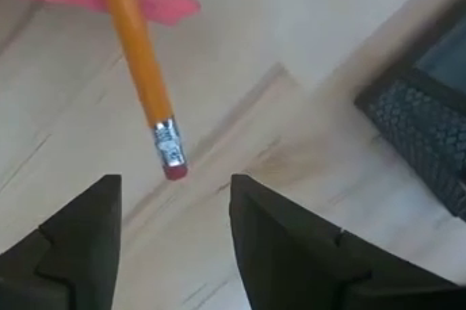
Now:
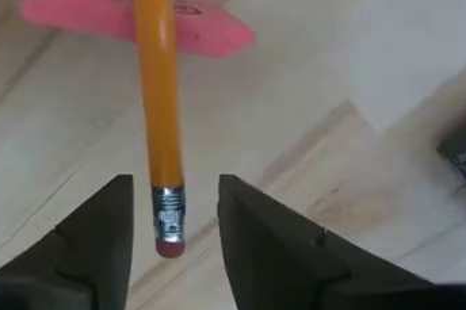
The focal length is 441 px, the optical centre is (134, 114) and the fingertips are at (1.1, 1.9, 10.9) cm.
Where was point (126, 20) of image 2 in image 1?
out of view
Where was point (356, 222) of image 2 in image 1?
[295, 170]
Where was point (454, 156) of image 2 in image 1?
[367, 107]
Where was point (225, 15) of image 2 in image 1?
out of view
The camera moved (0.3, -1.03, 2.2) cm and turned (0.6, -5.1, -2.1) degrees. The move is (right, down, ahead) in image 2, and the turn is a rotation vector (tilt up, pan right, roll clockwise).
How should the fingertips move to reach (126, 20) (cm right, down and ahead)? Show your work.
In image 1: out of view, so can't triangulate
Estimated depth: about 9.0 cm
Right of the camera = (x - centre x) * depth / focal length = (126 - 134) * 9.0 / 441 = -0.2 cm
Down from the camera = (y - centre y) * depth / focal length = (20 - 114) * 9.0 / 441 = -1.9 cm
From the fingertips = (right, down, depth) - fingertips = (-0.2, -1.9, 9.0) - (1.1, 1.9, 10.9) = (-1.3, -3.8, -1.9) cm
Is that point where the fingertips would close? no
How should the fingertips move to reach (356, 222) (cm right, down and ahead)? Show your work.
In image 1: (295, 170)
Lens distortion: small
Corrected for the turn = (295, 170) rotated by (-0.6, 5.1, 2.1) degrees = (339, 184)
Parallax in y = 184 - 222 = -38 px
Pixels from centre = 184 - 114 = 70 px
Depth = (focal length * move down - pixels from centre * move ahead) / parallax = (441 * (-1.03) - 70 * 2.2) / (-38) = (-454.23 - 154) / (-38) = -608.23 / (-38) = 16.0 cm
Right of the camera: about 8.2 cm
Down from the camera: about 4.0 cm
From the fingertips = (right, down, depth) - fingertips = (8.2, 4.0, 16.0) - (1.1, 1.9, 10.9) = (7.1, 2.1, 5.1) cm
Is that point where the fingertips would close? no
